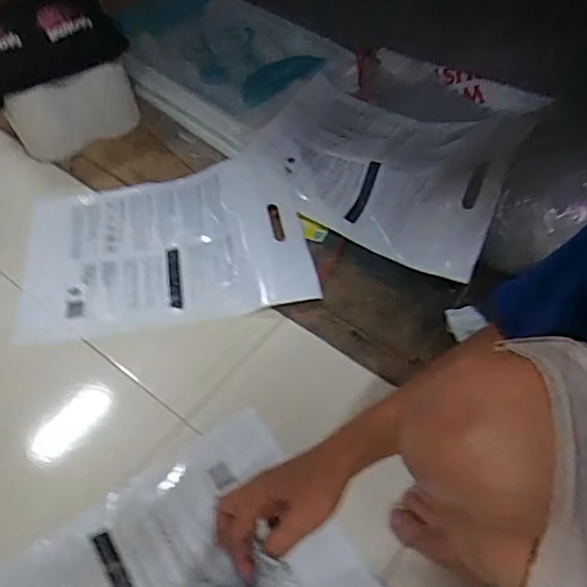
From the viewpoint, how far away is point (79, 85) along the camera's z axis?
0.91m

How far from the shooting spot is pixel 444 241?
2.684ft

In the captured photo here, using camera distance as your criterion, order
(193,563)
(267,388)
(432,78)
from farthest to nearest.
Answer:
(432,78), (267,388), (193,563)

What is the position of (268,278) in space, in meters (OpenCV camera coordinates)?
(-0.039, -0.024, 0.815)

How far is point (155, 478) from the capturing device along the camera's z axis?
640 millimetres

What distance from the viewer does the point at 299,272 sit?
0.82 metres

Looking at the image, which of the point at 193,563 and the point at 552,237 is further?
the point at 552,237

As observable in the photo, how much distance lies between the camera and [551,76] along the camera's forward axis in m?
1.02

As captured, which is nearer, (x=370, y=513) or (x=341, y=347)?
(x=370, y=513)

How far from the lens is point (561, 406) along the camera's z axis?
0.28 m

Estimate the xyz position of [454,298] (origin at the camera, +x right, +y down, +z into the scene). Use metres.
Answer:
(0.243, 0.008, 0.799)

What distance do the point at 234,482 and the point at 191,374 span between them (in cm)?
16.2

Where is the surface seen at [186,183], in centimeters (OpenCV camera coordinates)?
(-18.9, -19.4, 93.3)

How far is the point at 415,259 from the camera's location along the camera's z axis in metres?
0.83

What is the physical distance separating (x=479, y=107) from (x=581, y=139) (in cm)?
41.6

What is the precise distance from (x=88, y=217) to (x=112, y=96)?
234mm

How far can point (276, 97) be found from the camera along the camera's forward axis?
1.01m

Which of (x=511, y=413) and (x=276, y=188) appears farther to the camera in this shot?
(x=276, y=188)

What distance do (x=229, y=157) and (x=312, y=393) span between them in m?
0.47

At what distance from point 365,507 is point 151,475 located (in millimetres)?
262

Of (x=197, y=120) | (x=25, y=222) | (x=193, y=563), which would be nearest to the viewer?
(x=193, y=563)

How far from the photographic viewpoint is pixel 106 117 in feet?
3.15

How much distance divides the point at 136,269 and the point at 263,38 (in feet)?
2.07
